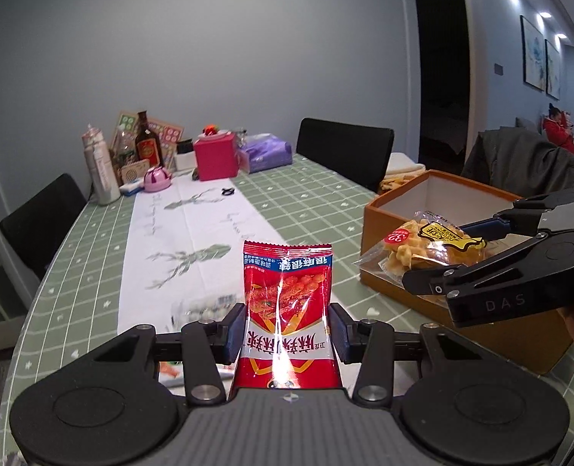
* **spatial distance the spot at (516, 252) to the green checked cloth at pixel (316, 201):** 523 mm
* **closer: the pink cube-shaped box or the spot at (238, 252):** the spot at (238, 252)
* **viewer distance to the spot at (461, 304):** 117 mm
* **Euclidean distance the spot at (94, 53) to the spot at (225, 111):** 605 mm
